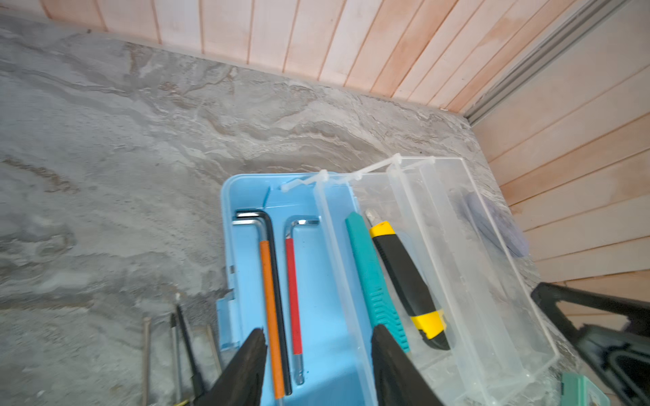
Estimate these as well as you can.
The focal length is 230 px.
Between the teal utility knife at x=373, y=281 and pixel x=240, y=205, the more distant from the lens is pixel x=240, y=205.
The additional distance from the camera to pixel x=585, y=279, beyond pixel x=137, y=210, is 8.6 inches.
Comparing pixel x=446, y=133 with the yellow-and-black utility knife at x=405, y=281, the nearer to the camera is the yellow-and-black utility knife at x=405, y=281.
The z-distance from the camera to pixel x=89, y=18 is 13.5 inches.
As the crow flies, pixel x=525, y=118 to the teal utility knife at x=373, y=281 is 25.2 inches.
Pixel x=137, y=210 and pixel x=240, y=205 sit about 4.5 inches from each other.
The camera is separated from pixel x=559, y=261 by 20.4 inches.
